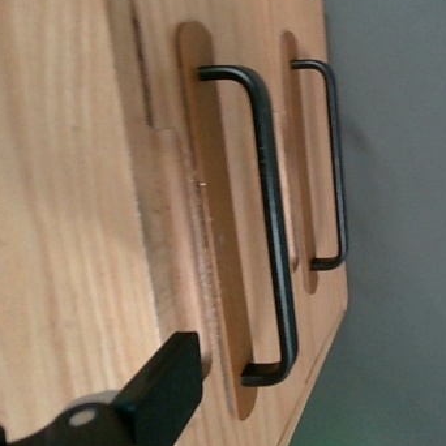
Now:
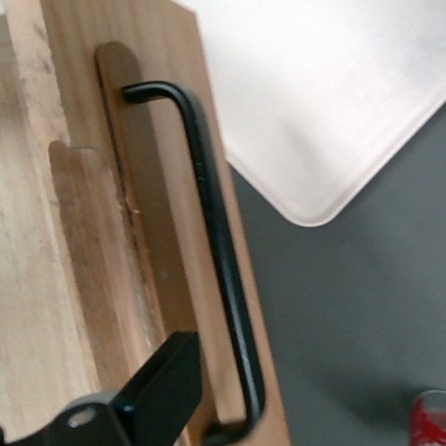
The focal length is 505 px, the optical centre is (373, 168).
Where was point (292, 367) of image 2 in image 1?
out of view
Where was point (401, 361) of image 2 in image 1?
out of view
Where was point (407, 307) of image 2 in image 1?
out of view
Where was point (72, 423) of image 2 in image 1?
on the gripper
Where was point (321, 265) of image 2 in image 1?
out of view
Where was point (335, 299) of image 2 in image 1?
out of view
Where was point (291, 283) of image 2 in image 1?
out of view
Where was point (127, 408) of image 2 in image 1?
on the gripper
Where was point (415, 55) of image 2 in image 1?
out of view
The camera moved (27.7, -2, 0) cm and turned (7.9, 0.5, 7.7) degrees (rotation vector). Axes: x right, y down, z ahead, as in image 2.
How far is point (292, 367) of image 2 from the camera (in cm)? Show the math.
Match in image 1: out of view, so can't triangulate
Depth ~ 50.7 cm
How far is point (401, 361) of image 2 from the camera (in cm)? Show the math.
Match in image 1: out of view, so can't triangulate
Depth ~ 49.2 cm
